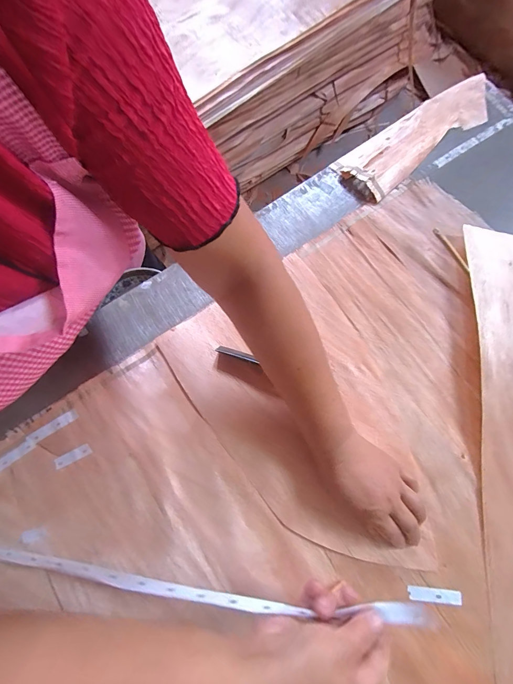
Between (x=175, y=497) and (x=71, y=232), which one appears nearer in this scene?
(x=71, y=232)

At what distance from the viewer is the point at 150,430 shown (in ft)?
1.246

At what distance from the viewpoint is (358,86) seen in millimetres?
1280

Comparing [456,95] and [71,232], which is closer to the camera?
[71,232]

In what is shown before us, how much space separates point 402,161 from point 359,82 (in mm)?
1154

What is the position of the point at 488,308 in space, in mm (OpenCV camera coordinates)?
(291, -42, 385)

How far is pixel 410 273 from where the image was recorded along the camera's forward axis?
1.396 feet

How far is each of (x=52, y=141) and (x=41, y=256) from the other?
0.251 feet

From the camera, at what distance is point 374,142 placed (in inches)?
19.07

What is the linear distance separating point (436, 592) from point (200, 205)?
452mm

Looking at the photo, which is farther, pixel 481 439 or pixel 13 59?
pixel 481 439

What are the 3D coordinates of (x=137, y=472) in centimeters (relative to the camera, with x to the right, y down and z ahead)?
(-14.2, 15.6, 36.8)

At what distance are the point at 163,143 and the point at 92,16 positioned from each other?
0.184ft

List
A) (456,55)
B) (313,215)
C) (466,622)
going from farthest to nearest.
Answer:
(456,55) > (313,215) > (466,622)

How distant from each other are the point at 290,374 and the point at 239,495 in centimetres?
17.0

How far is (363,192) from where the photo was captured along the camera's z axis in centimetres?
45.8

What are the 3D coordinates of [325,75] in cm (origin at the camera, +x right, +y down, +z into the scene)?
(26.6, -102.7, 118.4)

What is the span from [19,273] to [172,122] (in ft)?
0.462

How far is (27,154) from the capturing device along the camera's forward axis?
171 mm

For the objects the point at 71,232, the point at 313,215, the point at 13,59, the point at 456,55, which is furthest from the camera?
the point at 456,55

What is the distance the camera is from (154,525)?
0.354 metres

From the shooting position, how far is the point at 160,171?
18.9cm

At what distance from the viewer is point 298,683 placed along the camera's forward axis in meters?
0.213
